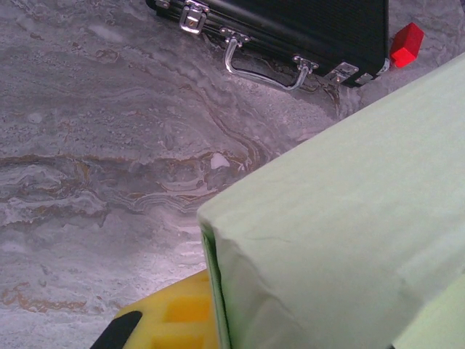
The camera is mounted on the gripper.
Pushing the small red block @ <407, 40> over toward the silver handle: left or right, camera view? left
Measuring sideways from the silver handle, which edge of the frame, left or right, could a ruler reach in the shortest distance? right
